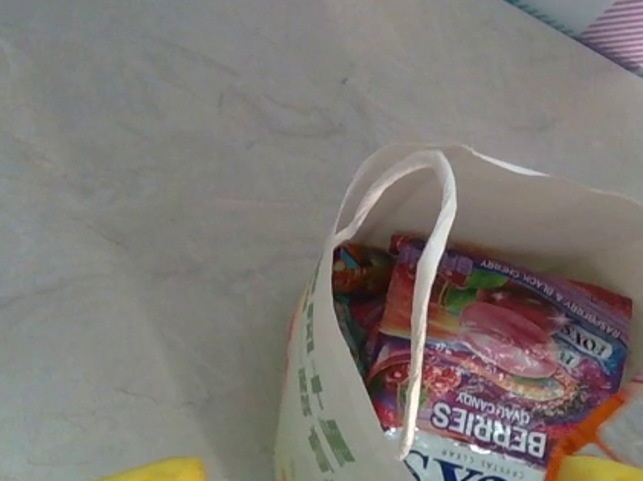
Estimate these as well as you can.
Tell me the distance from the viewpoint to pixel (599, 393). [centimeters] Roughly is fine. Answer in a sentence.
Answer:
I'd estimate 27 cm.
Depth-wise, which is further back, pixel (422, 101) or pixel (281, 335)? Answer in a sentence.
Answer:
Pixel (422, 101) is the farther one.
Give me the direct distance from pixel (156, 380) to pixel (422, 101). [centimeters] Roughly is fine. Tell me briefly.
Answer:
Around 34 cm.
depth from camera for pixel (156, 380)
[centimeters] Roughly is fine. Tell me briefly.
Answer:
About 41 cm.
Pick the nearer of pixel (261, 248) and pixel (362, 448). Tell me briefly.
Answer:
Pixel (362, 448).
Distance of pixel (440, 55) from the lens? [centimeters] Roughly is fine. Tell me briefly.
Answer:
Close to 58 cm.
